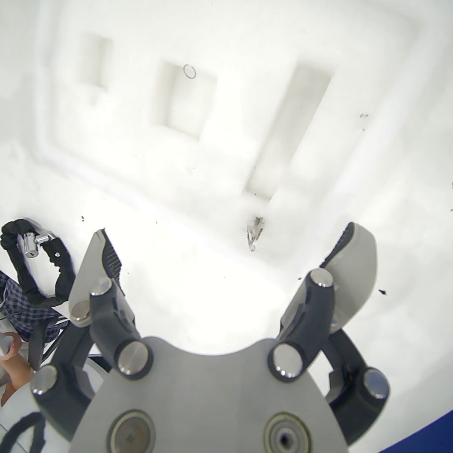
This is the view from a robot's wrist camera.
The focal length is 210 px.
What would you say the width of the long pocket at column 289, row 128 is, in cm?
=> The long pocket at column 289, row 128: about 2.3 cm.
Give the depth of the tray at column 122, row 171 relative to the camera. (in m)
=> Roughly 0.197 m.
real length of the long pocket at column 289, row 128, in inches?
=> Looks like 3.6 in.
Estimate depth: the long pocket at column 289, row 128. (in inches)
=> 5.5 in, roughly.
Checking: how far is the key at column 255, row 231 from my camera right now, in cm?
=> That's 17.2 cm.
